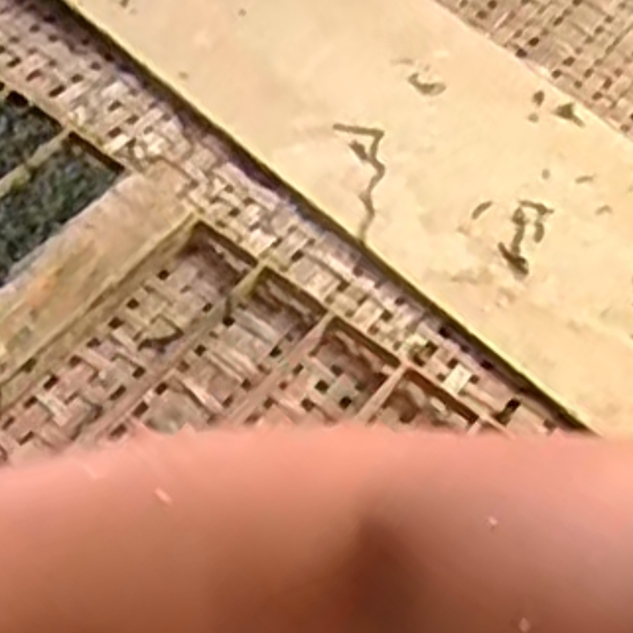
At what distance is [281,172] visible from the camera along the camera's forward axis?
2.703 feet

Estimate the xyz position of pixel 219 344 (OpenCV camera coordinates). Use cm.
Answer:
(-6.3, 1.8, 74.6)

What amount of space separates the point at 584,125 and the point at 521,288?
0.174m

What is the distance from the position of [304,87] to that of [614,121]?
0.821 ft

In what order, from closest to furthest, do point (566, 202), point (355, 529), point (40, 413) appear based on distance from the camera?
1. point (355, 529)
2. point (40, 413)
3. point (566, 202)

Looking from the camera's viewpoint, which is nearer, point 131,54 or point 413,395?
point 413,395

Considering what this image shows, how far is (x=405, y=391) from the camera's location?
2.396 ft

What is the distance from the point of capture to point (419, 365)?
753 millimetres

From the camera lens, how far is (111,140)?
83.5 centimetres

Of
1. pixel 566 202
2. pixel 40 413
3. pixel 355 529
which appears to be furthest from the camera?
pixel 566 202

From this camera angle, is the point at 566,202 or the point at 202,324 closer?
the point at 202,324

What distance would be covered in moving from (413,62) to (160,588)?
67.1 cm

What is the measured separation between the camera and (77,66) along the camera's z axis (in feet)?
2.851

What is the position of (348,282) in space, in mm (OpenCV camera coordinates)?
(22, -23, 783)

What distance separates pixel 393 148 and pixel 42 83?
26.8 cm

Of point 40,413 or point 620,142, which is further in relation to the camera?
point 620,142

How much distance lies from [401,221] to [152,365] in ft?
0.660

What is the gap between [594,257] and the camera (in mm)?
815

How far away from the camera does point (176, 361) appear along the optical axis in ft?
2.423

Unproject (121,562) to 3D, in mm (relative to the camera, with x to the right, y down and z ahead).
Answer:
(-48, 60, 284)

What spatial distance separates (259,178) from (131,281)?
0.132 meters

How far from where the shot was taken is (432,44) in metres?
0.893

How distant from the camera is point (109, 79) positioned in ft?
2.830
